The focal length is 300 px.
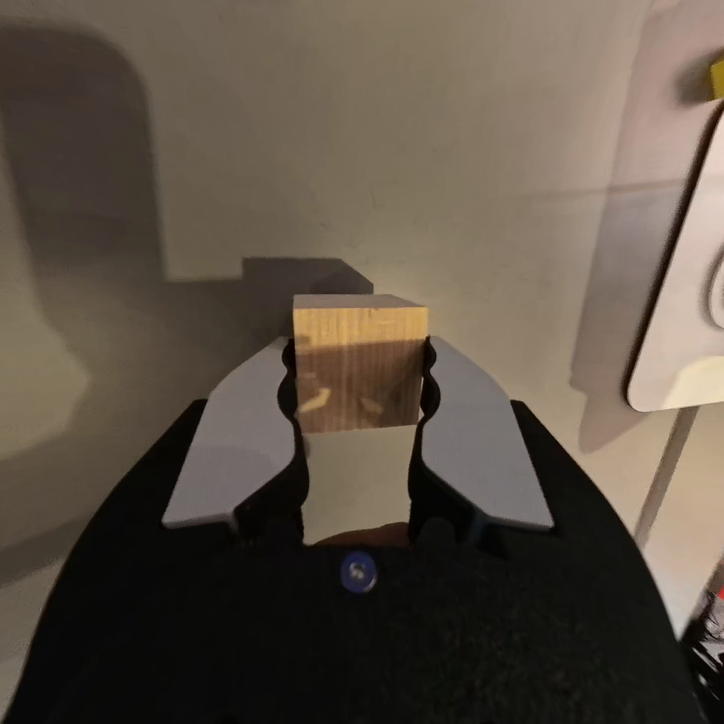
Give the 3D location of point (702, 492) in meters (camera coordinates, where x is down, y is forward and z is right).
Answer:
(0.143, 0.334, 0.374)

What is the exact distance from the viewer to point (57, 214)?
13.0 cm

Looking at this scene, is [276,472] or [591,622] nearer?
[591,622]

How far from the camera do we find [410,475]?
0.079 m

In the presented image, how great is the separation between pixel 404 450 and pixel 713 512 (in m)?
0.419

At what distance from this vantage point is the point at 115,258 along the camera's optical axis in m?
0.140

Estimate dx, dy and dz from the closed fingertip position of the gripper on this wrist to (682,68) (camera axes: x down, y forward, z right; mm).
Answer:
(-158, 30, 184)

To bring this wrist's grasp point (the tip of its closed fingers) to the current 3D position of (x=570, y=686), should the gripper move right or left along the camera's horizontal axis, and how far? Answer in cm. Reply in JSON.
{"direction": "right", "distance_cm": 2.7}

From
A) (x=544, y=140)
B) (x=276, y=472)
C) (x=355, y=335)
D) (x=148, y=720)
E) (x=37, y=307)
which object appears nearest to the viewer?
(x=148, y=720)

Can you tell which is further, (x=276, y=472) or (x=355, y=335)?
(x=355, y=335)

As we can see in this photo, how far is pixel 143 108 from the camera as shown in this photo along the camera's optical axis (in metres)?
0.125

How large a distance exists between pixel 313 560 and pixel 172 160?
165 mm

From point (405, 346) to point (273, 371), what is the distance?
5.1cm

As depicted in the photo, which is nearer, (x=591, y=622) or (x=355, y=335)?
(x=591, y=622)

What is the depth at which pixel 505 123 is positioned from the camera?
161 mm

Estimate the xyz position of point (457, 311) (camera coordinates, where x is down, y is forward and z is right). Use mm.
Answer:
(-32, 191, 60)

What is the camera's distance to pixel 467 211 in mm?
172

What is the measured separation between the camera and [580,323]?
0.714 feet

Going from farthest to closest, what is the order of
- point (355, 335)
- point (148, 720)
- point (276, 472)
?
point (355, 335) > point (276, 472) > point (148, 720)

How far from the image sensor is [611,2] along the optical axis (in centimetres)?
15.4

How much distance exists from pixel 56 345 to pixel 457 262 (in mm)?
212

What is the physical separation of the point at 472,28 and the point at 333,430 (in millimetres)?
197

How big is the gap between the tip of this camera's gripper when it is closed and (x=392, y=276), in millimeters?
53

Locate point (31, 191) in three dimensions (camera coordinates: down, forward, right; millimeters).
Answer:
(-70, 125, -137)

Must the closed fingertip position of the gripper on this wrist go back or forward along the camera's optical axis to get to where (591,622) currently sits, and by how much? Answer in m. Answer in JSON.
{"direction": "back", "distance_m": 0.096}

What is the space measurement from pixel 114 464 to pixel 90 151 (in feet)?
0.506

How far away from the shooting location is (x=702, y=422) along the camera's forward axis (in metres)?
0.291
